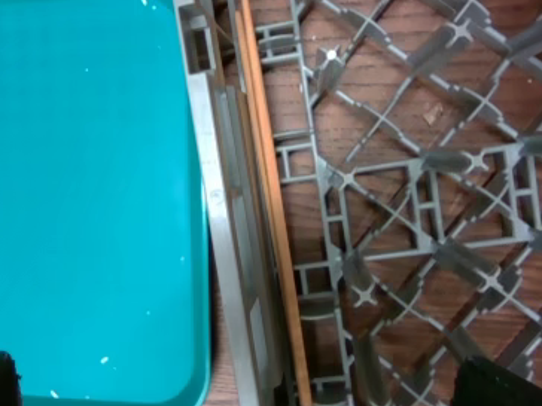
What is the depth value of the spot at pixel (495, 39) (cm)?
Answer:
Roughly 26.8 centimeters.
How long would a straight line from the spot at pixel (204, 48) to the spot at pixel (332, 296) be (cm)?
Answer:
Roughly 16.0 centimeters.
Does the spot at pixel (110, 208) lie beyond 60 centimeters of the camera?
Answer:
No.
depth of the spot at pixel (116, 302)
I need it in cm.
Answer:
Roughly 31.9 centimeters.
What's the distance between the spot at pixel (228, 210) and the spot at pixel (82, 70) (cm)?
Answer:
Roughly 17.1 centimeters.
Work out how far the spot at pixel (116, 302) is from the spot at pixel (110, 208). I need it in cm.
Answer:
Roughly 6.4 centimeters.
